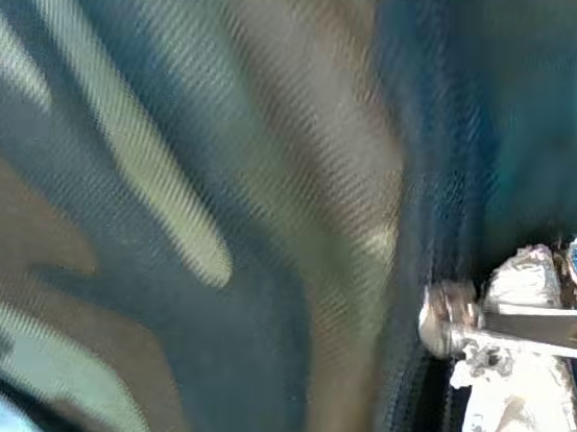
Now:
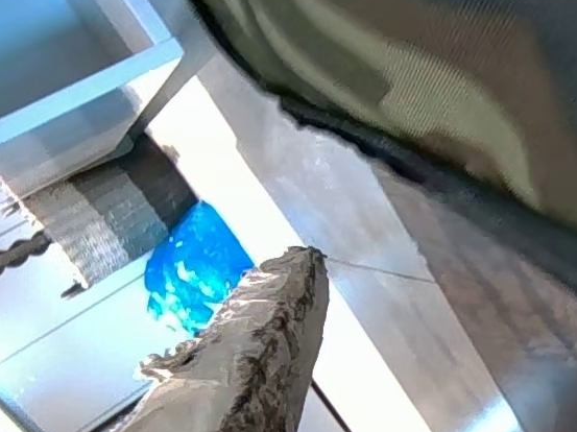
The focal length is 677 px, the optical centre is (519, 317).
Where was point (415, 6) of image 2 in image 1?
[30, 281]
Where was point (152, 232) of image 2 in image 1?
out of view
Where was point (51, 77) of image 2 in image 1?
out of view
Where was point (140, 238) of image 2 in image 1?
out of view
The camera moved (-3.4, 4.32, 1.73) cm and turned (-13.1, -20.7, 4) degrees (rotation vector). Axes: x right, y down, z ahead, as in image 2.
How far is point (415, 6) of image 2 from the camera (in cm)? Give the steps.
In image 1: (30, 281)
Lens distortion: small
With the camera's turn undone = (30, 281) rotated by (13.1, 20.7, -4) degrees = (321, 161)
Disparity in y = 161 - 6 = 155 px
Pixels from centre = 161 - 317 = -156 px
Depth = (focal length * move down - pixels from centre * move ahead) / disparity = (677 * 4.32 - (-156) * 1.73) / 155 = (2924.64 - (-269.88)) / 155 = 3194.52 / 155 = 20.6 cm
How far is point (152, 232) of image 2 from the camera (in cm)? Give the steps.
In image 1: out of view, so can't triangulate
Estimated depth: about 204.0 cm
